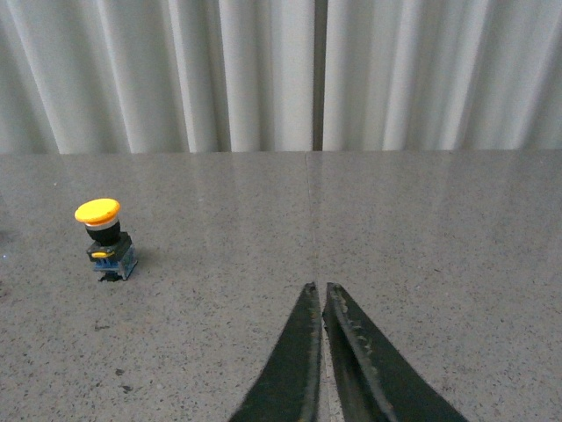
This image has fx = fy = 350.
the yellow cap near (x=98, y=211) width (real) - 3.7 centimetres
